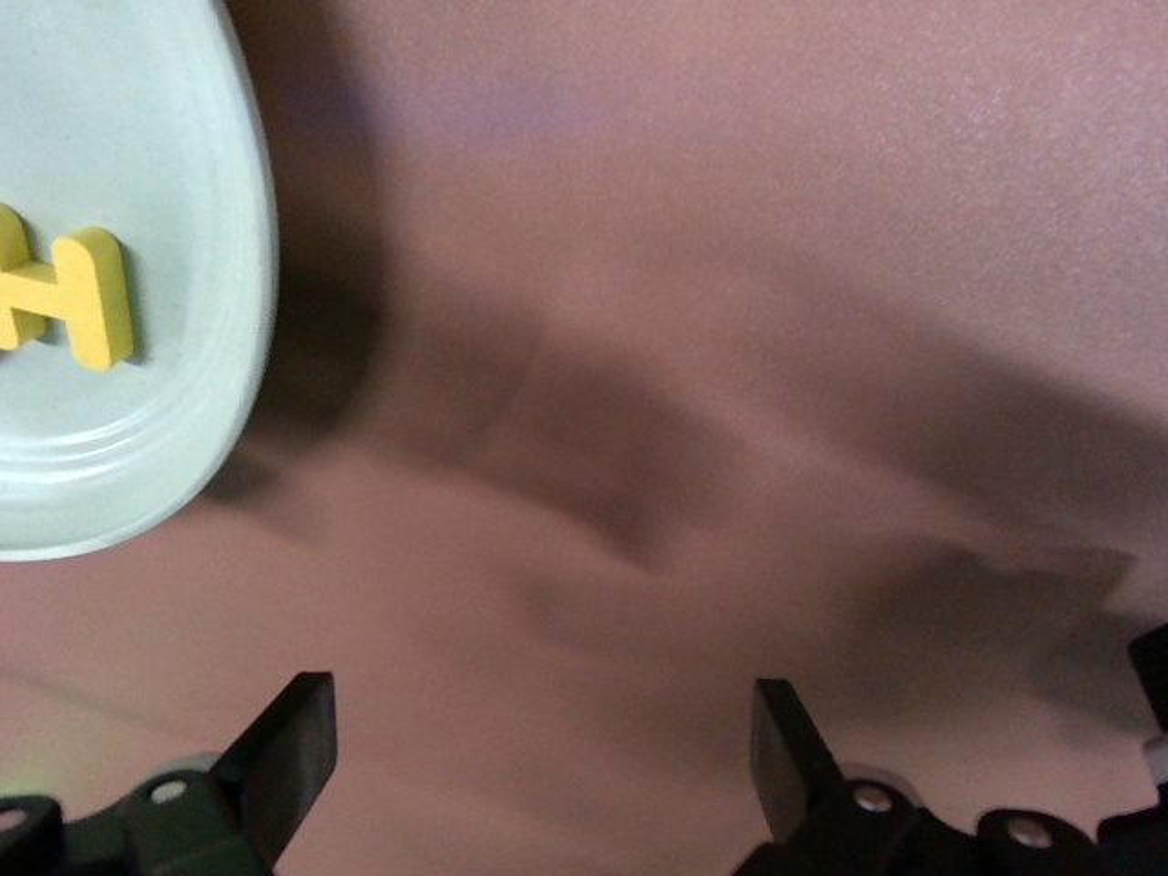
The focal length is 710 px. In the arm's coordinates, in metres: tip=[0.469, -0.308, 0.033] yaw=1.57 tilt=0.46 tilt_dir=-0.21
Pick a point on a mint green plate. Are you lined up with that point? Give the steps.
Mint green plate: at (176, 468)
Spot straight below the gripper: (566, 592)
Gap right in the picture ≈ -0.092 m
Gap up in the picture ≈ 0.048 m
Picture right, in the arm's axes = (cos(yaw), sin(yaw)) = (cos(1.57), sin(1.57)) = (0.001, 1.000)
Picture up, in the arm's axes = (-sin(yaw), cos(yaw)) = (-1.000, 0.001)
Move = gap right × picture right + gap up × picture up = -0.092 × (0.001, 1.000) + 0.048 × (-1.000, 0.001) = (-0.048, -0.092) m
Target = tip + move = (0.469, -0.308) + (-0.048, -0.092) = (0.421, -0.400) m
Length of the move = √((-0.048)² + (-0.092)²) = 0.104 m
Lined up (within 0.02 m)? 0.104 ≥ 0.02, so no
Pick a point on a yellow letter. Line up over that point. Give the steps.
Yellow letter: at (73, 303)
Spot straight below the gripper: (566, 592)
Gap right in the picture ≈ -0.104 m
Gap up in the picture ≈ 0.088 m
Picture right, in the arm's axes = (cos(yaw), sin(yaw)) = (cos(1.57), sin(1.57)) = (0.001, 1.000)
Picture up, in the arm's axes = (-sin(yaw), cos(yaw)) = (-1.000, 0.001)
Move = gap right × picture right + gap up × picture up = -0.104 × (0.001, 1.000) + 0.088 × (-1.000, 0.001) = (-0.088, -0.104) m
Target = tip + move = (0.469, -0.308) + (-0.088, -0.104) = (0.381, -0.412) m
Length of the move = √((-0.088)² + (-0.104)²) = 0.136 m
Already lined up (within 0.02 m)? 0.136 ≥ 0.02, so no
